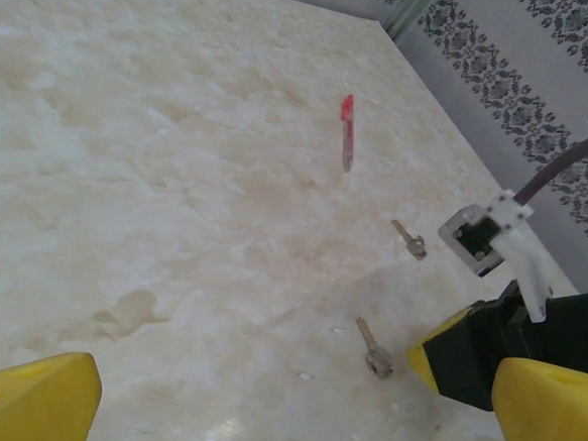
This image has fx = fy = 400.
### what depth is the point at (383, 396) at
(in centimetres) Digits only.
30.7

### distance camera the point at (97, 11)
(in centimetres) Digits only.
38.8

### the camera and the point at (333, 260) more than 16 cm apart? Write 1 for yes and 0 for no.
1

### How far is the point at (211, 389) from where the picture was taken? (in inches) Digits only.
9.7

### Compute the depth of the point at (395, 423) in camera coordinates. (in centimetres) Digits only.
29.9

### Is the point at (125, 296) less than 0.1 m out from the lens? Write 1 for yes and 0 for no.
0

